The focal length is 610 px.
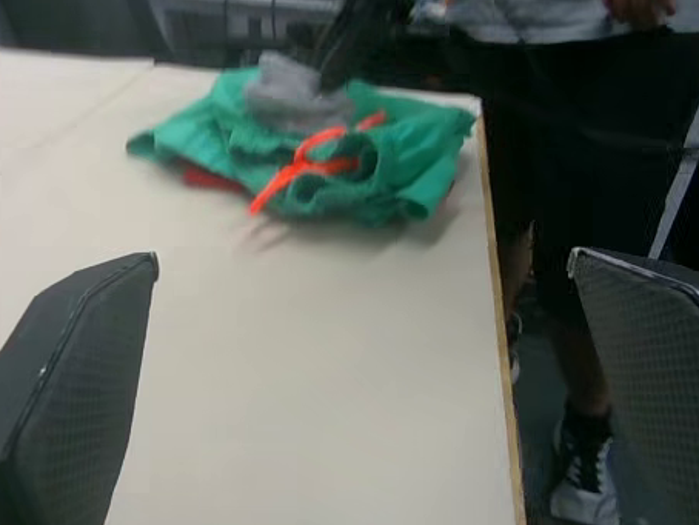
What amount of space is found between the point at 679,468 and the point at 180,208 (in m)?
0.40

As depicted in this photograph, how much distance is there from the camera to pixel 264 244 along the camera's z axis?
0.40m

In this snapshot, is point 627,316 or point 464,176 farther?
point 464,176

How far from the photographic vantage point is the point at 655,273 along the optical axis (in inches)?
3.28

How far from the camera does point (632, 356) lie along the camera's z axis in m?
0.09

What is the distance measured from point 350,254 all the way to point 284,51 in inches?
7.44

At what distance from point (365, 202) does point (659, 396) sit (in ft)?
1.12

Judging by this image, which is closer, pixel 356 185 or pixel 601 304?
pixel 601 304

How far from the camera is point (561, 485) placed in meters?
1.05

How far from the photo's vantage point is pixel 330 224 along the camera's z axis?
43.3 centimetres

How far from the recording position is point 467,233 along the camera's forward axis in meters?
0.44

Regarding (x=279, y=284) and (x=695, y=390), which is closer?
(x=695, y=390)

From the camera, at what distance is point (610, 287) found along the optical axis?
0.09 metres

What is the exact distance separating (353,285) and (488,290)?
85mm

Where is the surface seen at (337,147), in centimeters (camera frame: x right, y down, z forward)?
(-0.8, -8.0, 41.7)

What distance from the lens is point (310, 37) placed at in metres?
0.47

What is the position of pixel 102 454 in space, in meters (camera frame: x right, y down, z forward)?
(-0.030, 0.024, 0.074)

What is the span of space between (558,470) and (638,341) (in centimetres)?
109.0

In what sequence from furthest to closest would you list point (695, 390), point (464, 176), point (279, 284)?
point (464, 176) > point (279, 284) > point (695, 390)

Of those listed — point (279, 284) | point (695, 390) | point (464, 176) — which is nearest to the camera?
point (695, 390)

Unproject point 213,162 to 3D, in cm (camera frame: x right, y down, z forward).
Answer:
(-10.5, -7.7, 45.6)

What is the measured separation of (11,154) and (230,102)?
0.651 ft

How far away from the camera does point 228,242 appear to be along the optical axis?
0.40 m
